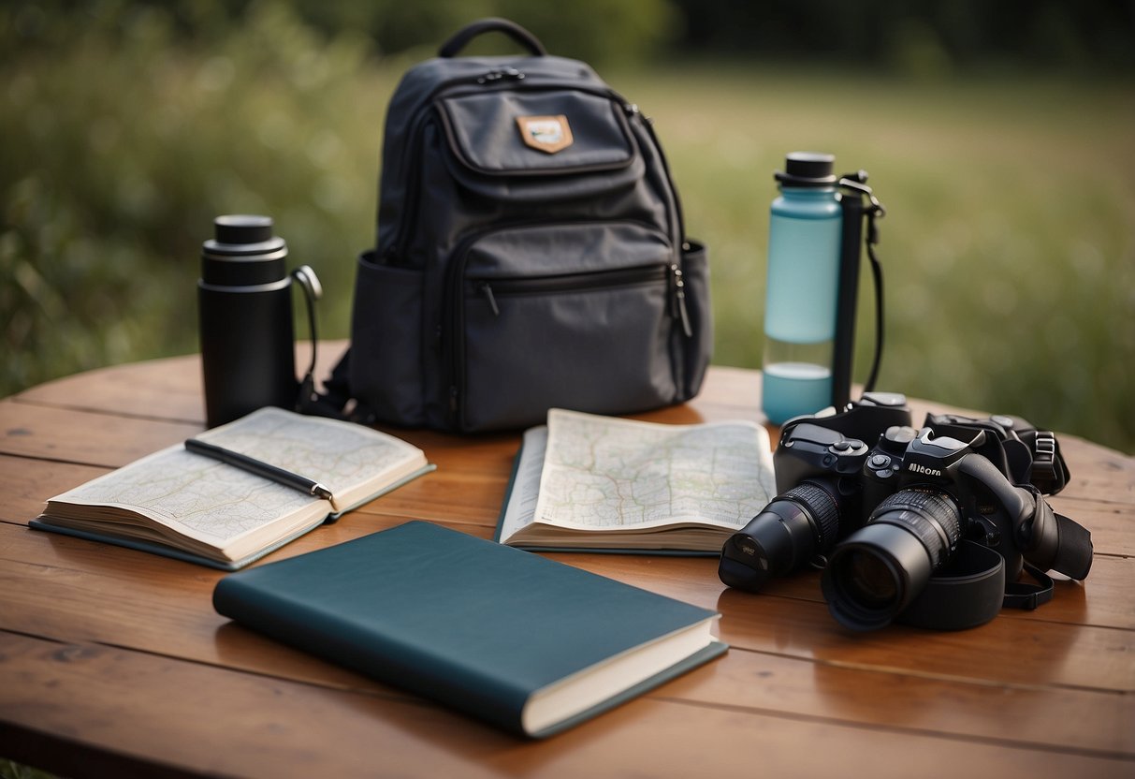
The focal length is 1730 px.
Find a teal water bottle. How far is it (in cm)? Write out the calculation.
Location: (803, 288)
Endpoints: (793, 416), (809, 153)
Apparent size = √((809 − 793)² + (416 − 153)²) = 263 px
Actual size ≈ 23.9 cm
Depth = focal length × actual size ÷ apparent size = 1730 × 23.9 ÷ 263 = 157.2 cm
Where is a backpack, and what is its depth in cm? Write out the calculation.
Location: (523, 251)
Endpoints: (502, 20), (533, 421)
Apparent size = √((533 − 502)² + (421 − 20)²) = 402 px
Actual size ≈ 36.1 cm
Depth = focal length × actual size ÷ apparent size = 1730 × 36.1 ÷ 402 = 155.4 cm
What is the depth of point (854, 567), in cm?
118.6
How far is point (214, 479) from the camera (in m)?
1.37
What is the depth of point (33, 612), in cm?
119.2
